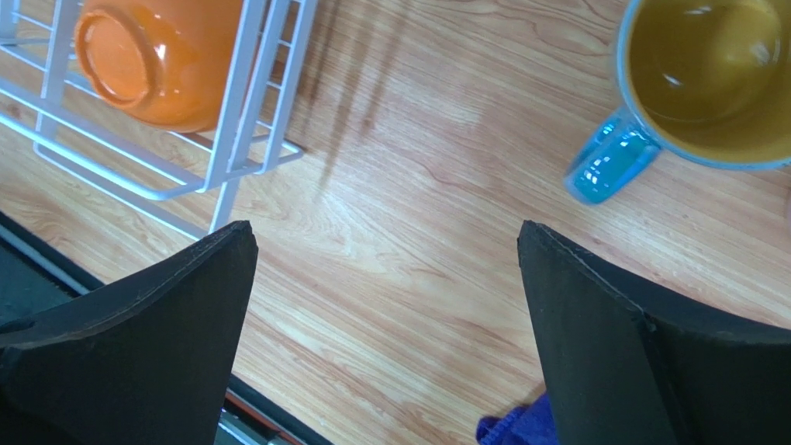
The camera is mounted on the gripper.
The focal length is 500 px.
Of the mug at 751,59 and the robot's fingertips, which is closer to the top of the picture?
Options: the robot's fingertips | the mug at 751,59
the mug at 751,59
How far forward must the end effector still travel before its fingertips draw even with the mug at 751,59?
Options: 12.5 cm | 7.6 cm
12.5 cm
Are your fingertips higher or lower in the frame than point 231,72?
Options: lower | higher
lower
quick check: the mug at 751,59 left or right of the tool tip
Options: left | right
right
